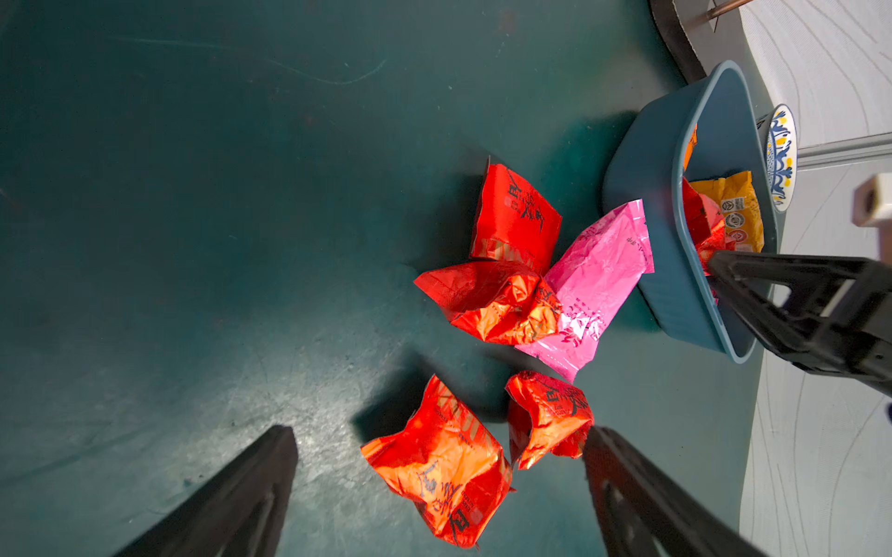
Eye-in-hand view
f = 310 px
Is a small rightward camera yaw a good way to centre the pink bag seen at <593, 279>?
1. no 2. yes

2. yes

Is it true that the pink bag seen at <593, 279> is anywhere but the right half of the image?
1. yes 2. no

2. no

